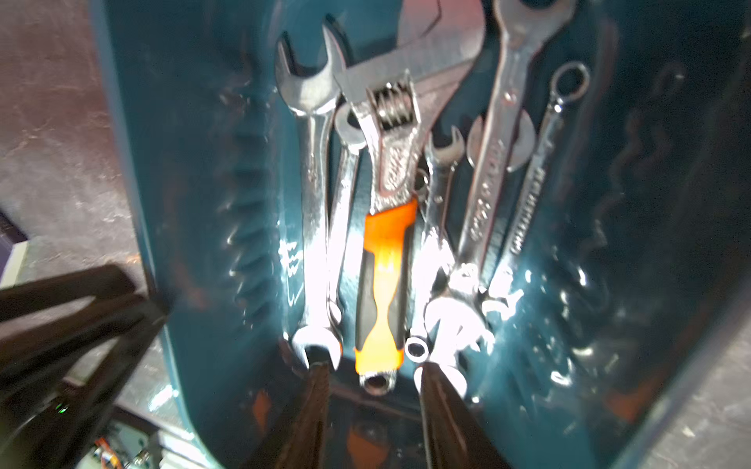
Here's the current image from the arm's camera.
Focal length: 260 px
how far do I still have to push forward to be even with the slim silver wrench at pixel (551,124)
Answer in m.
0.048 m
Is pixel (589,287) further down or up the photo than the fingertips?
up
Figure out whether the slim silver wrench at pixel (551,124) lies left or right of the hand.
right
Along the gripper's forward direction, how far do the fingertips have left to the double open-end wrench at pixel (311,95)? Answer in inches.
2.8 in
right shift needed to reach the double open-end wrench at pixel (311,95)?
no
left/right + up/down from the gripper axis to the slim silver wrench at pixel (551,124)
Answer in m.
0.070 m right, then 0.077 m up
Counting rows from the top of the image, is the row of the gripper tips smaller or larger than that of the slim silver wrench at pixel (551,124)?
larger
